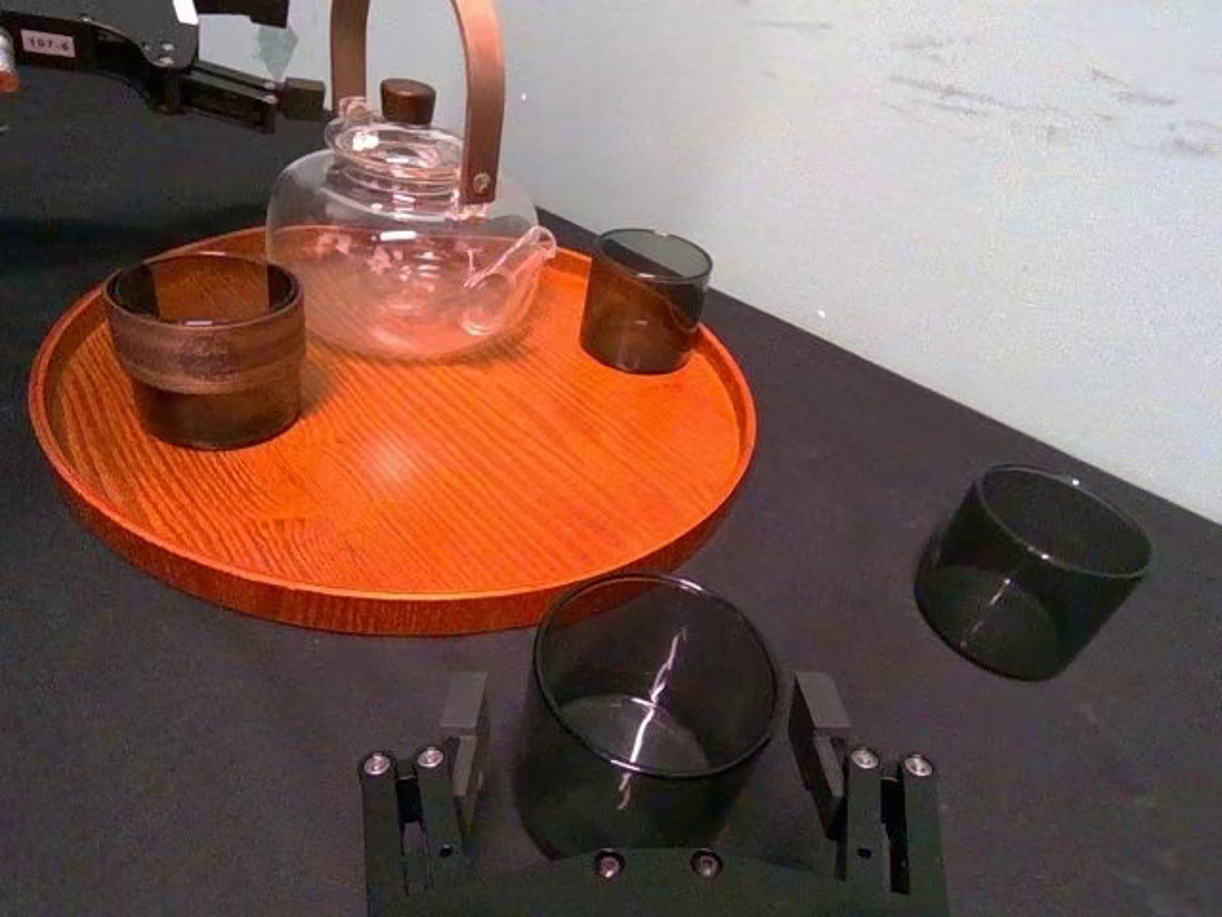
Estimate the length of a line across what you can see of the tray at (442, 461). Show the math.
Physical span ≈ 28.6 cm
Opposite edges: (58, 478), (756, 423)
Span in pixels = √((756 - 58)² + (478 - 423)²) = 700 px
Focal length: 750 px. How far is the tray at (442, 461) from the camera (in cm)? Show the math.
Distance = focal length × physical span / span in pixels = 750 × 28.6 / 700 = 30.6 cm
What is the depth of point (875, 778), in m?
0.150
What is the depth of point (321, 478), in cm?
30.6
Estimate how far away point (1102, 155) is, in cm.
38.7
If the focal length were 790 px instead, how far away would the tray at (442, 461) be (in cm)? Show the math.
Distance = focal length × physical span / span in pixels = 790 × 28.6 / 700 = 32.3 cm
